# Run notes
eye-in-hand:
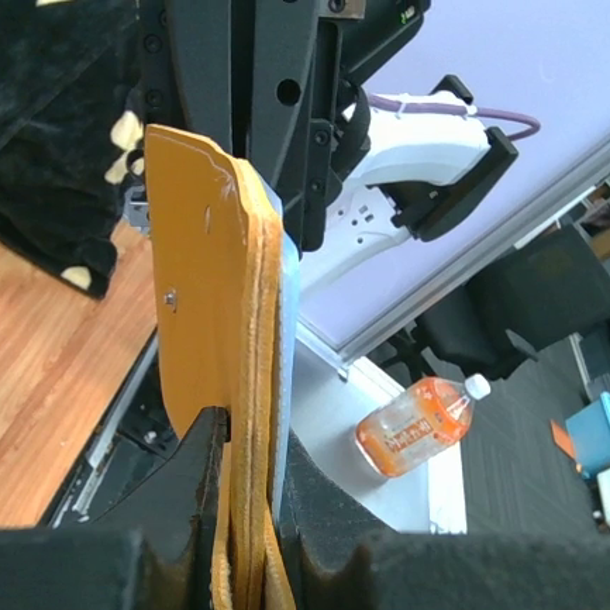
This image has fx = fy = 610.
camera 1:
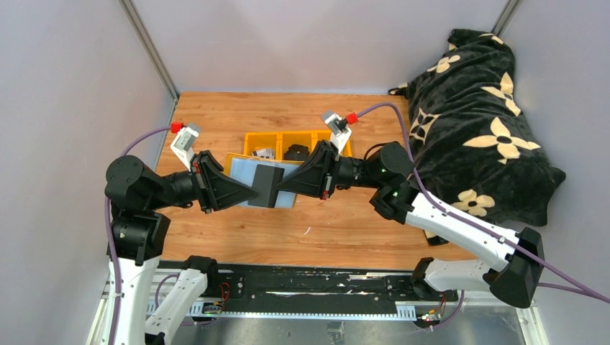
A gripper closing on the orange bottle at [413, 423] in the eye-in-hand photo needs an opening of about 9.5 cm.
